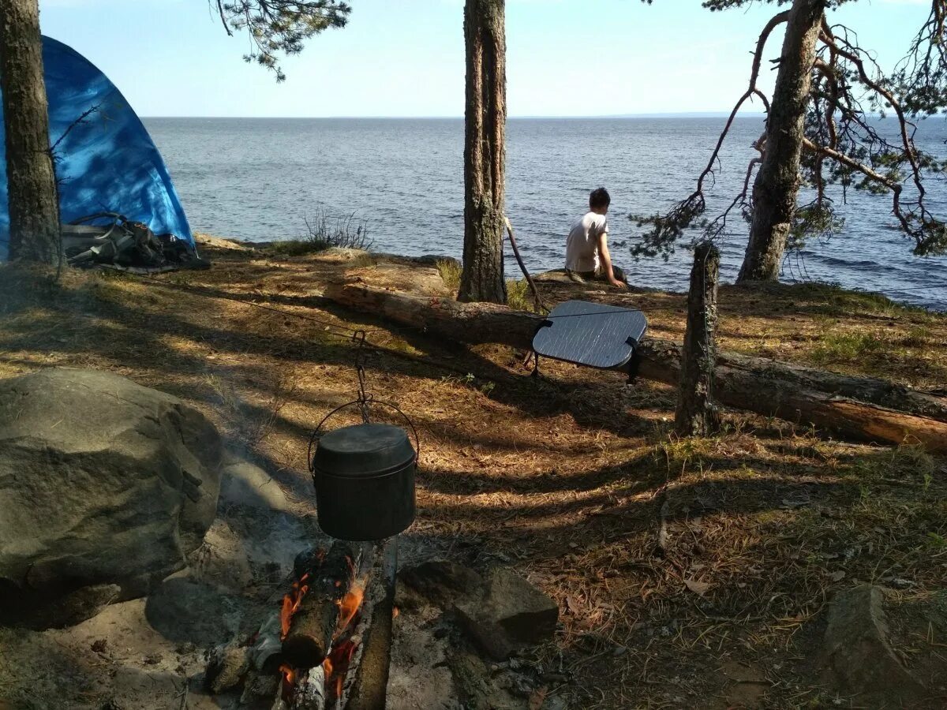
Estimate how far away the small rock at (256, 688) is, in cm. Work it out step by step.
Opposite edges: (242, 690), (277, 690)
Actual span ≈ 15.7 cm
Apparent span = 277 - 242 = 35 px
Focal length ≈ 710 px
Distance from the camera = focal length · actual span / apparent span = 710 · 15.7 / 35 = 318.5 cm
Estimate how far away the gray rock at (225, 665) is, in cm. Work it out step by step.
Opposite edges: (227, 644), (226, 692)
Actual span ≈ 22.0 cm
Apparent span = √((227 - 226)² + (692 - 644)²) = 48 px
Distance from the camera = focal length · actual span / apparent span = 710 · 22.0 / 48 = 325.4 cm
